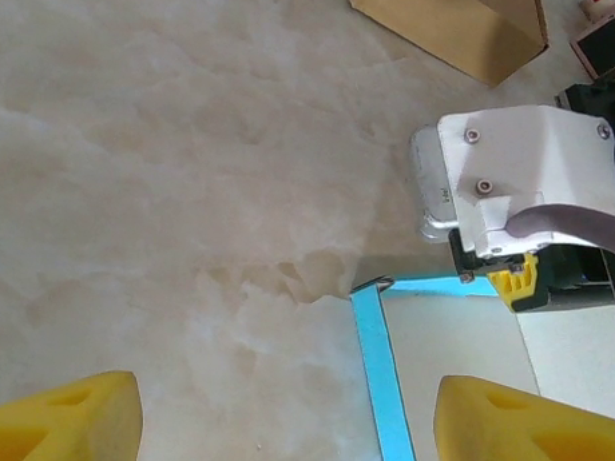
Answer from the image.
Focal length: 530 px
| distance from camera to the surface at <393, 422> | 0.244 m |
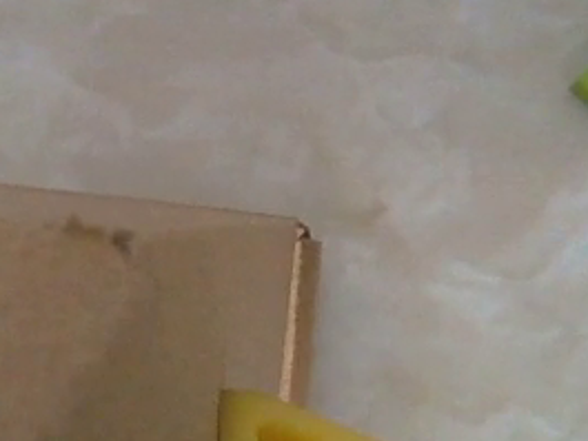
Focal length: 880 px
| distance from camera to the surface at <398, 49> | 0.258 m |
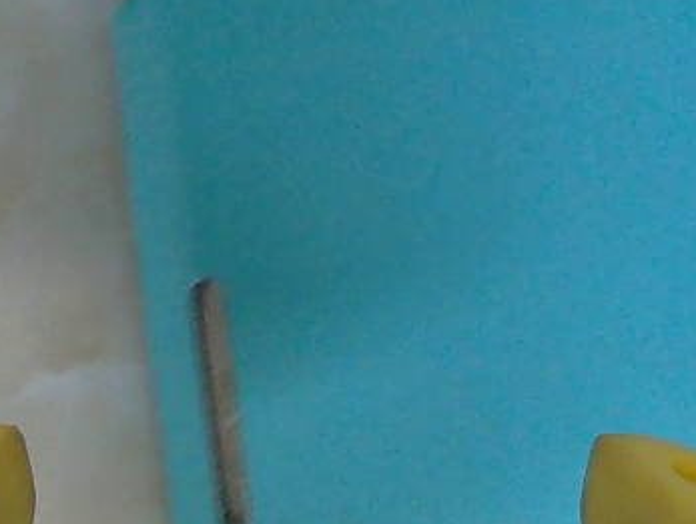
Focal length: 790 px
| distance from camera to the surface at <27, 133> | 0.128 m |
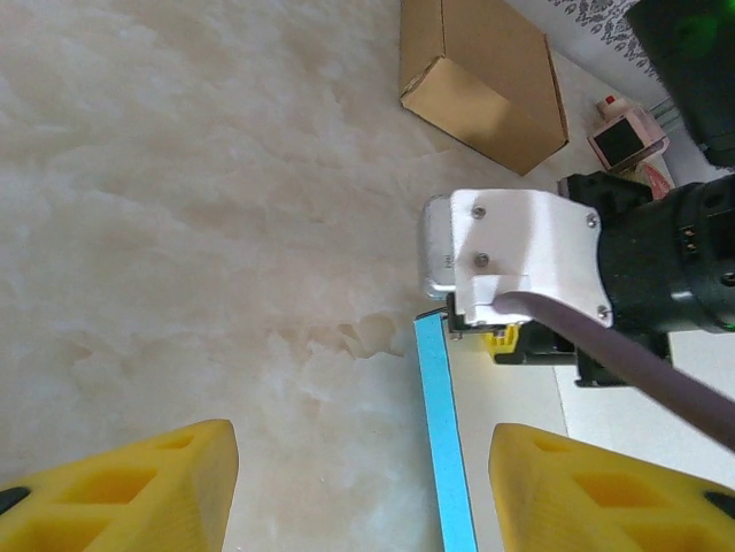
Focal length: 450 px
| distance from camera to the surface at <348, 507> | 0.219 m |
